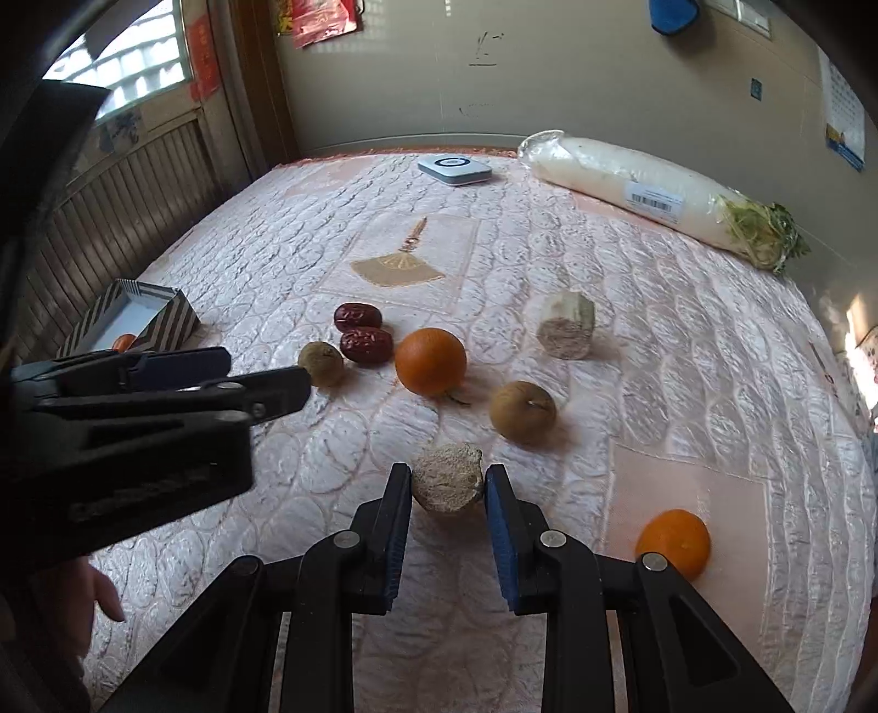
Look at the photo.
The orange near column 431, row 357 measures 3.1 centimeters across.
Of the orange near column 431, row 357 and the date near column 364, row 345, the one in front from the camera's view is the orange.
